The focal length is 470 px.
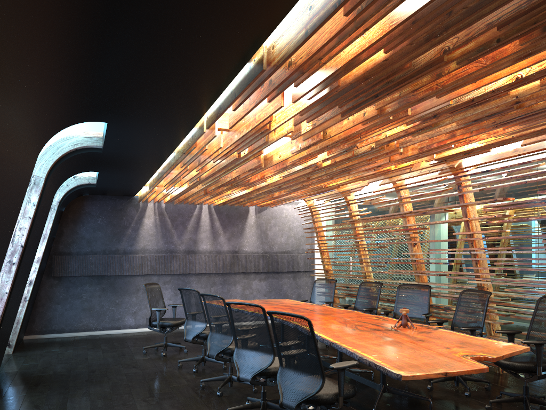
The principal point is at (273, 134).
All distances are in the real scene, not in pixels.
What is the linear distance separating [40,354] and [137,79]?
6526mm

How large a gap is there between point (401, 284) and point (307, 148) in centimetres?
329

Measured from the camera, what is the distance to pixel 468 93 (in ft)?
13.1

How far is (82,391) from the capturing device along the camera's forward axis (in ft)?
18.6

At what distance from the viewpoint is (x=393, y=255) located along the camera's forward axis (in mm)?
9722

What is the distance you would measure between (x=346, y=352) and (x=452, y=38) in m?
2.82

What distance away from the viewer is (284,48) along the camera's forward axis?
3.23 meters

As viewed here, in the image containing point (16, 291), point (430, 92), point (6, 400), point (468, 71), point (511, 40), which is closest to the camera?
point (511, 40)

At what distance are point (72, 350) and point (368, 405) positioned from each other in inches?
227

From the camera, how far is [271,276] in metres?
11.8

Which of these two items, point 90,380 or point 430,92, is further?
point 90,380

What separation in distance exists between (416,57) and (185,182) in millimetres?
5730

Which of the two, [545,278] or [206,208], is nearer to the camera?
[545,278]

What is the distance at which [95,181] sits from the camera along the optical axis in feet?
30.4

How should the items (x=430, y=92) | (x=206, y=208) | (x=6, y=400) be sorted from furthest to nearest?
(x=206, y=208) → (x=6, y=400) → (x=430, y=92)

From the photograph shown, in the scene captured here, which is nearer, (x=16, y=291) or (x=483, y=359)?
(x=483, y=359)

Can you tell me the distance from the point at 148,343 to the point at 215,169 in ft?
13.8

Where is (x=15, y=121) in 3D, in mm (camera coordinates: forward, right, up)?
(3317, -1829, 91)

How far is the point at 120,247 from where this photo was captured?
10.7 metres

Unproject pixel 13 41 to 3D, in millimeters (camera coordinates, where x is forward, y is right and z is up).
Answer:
(2613, -1449, 521)

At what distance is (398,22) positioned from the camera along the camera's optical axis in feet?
9.07

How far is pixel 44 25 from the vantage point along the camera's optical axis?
9.10 ft

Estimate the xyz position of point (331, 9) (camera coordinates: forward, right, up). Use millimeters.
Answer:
(2645, 333, 708)
